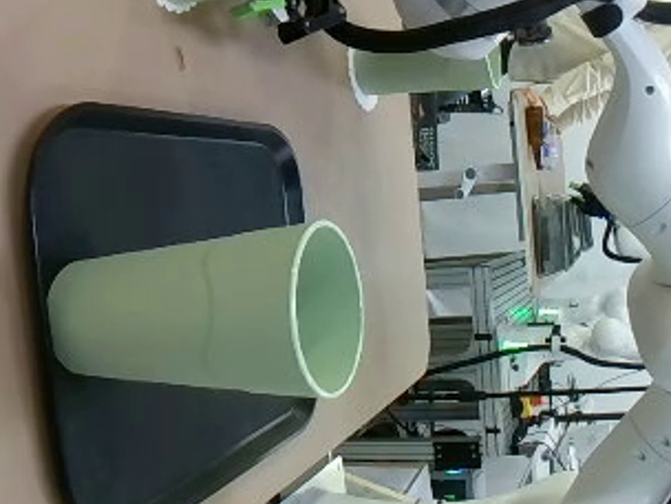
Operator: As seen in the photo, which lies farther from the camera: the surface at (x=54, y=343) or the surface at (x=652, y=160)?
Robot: The surface at (x=652, y=160).
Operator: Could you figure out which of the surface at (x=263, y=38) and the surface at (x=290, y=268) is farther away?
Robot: The surface at (x=263, y=38).
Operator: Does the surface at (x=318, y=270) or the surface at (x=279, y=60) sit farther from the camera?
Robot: The surface at (x=279, y=60).
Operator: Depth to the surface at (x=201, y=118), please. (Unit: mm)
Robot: About 584 millimetres.
